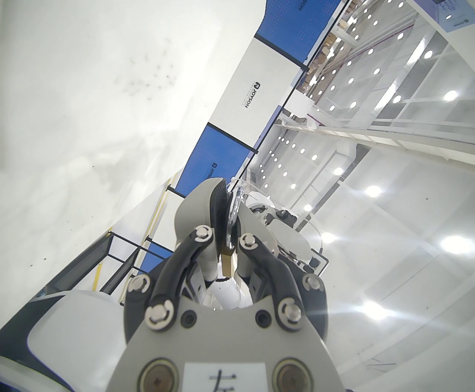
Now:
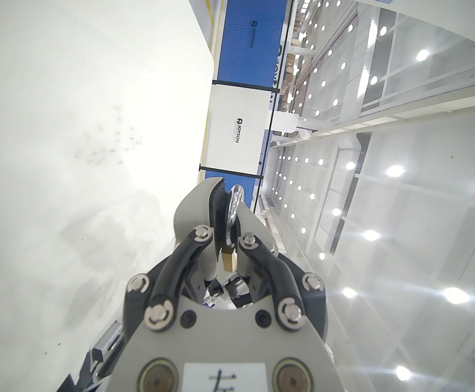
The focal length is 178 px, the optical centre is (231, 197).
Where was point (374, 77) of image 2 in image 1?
[399, 96]
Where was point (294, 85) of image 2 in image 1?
[323, 69]
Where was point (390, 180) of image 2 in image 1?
[365, 198]
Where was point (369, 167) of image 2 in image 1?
[353, 179]
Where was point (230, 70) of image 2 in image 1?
[270, 26]
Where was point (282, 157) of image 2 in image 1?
[281, 138]
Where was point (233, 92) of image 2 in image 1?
[262, 51]
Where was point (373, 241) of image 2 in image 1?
[326, 244]
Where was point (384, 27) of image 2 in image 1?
[430, 51]
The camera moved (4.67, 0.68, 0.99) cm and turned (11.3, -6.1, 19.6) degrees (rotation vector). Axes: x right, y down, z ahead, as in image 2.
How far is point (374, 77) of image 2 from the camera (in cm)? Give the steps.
In image 1: (399, 96)
Lens distortion: too large to triangulate
Depth by eye ≈ 746.1 cm
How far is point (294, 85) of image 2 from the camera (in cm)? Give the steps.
In image 1: (323, 69)
Lens distortion: too large to triangulate
Depth by eye ≈ 1137.0 cm
